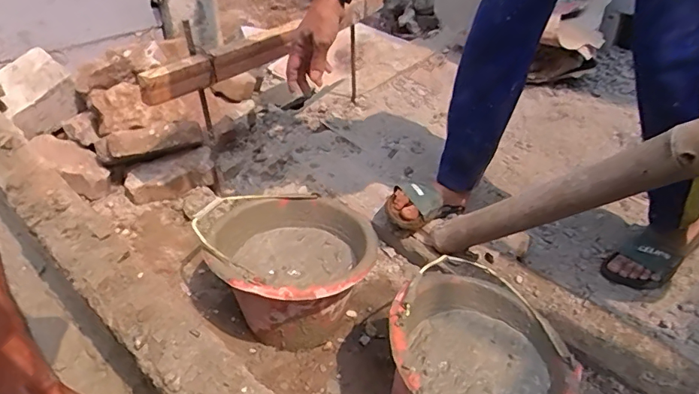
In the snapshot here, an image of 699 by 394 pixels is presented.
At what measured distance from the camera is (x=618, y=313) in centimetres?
103.7

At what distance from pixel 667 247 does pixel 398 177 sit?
26.70 inches

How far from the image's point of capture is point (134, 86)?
116.2cm

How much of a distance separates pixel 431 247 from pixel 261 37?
627mm

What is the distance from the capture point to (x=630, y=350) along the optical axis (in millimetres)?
930

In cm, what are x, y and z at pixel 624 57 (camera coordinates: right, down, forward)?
(122.6, -62.2, 213.6)

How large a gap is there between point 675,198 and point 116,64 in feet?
4.515

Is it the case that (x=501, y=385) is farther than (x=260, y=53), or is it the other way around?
(x=260, y=53)

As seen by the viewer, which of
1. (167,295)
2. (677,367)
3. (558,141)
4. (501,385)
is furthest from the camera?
(558,141)

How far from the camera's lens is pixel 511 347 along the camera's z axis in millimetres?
791

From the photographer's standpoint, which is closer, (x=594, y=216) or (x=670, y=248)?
(x=670, y=248)

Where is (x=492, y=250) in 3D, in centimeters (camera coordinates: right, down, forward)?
(34.0, 12.8, 113.7)

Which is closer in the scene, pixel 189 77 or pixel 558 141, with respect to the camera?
pixel 189 77

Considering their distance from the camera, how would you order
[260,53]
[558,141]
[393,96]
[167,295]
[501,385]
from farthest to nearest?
1. [393,96]
2. [558,141]
3. [260,53]
4. [501,385]
5. [167,295]

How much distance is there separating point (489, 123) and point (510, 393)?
22.82 inches

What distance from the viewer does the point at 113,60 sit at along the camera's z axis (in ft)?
4.138

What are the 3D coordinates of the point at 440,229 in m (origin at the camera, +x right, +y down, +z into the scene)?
(0.210, 0.075, 1.100)

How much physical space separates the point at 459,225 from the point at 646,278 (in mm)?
461

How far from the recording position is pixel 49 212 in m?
0.735

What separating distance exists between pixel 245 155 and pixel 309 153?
0.182 m

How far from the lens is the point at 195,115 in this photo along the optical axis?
1.310 meters

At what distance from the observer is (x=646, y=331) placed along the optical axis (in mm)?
1004

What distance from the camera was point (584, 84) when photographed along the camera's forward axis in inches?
78.49
